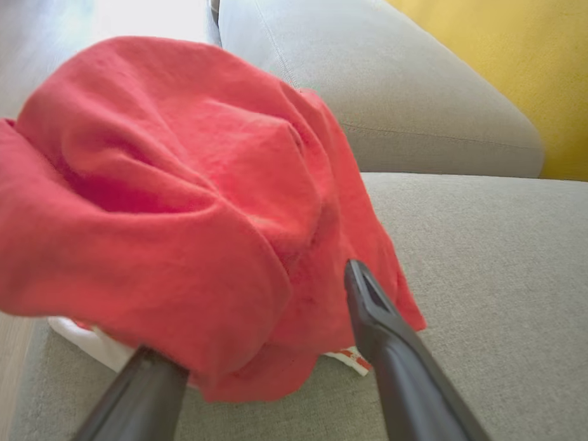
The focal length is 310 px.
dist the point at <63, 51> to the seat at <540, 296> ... 156.7cm
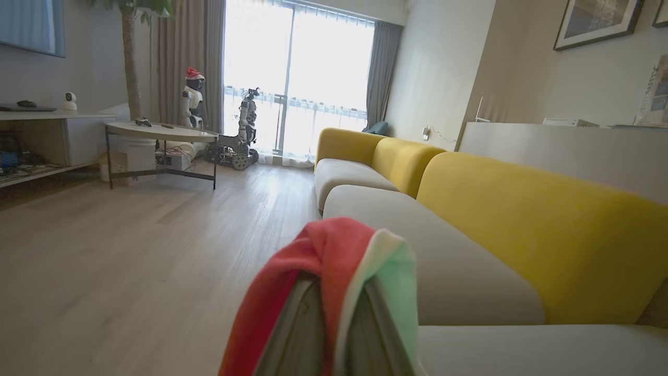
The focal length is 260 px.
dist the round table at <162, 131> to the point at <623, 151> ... 262.7cm
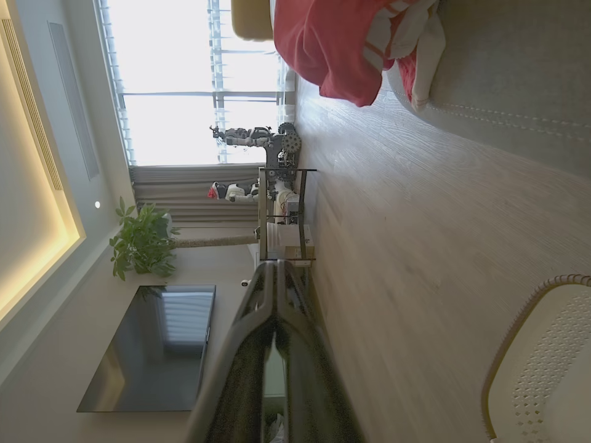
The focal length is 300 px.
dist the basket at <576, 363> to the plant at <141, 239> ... 380.3cm
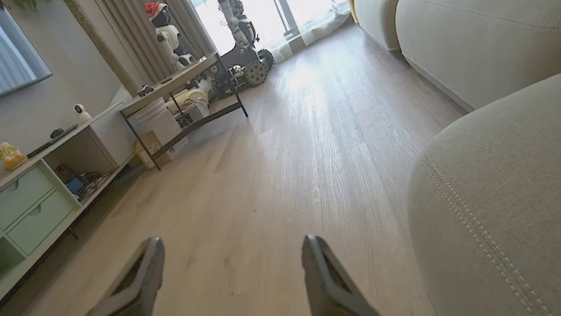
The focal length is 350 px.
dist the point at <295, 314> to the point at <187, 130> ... 198.4cm
